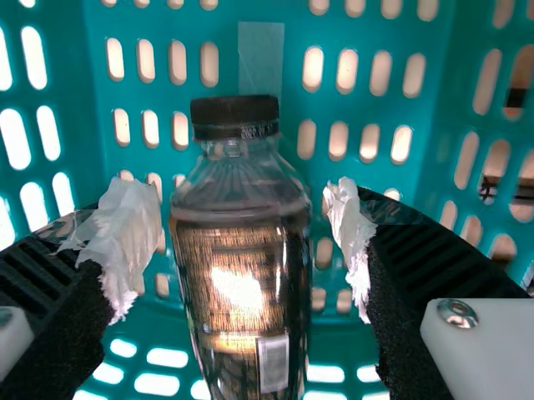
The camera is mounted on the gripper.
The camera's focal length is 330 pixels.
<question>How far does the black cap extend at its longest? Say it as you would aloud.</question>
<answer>four centimetres</answer>
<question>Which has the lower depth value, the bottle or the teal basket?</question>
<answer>the bottle</answer>
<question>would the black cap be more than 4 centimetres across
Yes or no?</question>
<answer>no</answer>
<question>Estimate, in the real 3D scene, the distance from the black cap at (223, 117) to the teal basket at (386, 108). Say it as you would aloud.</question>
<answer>ten centimetres</answer>
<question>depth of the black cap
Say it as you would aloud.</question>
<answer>thirteen centimetres</answer>
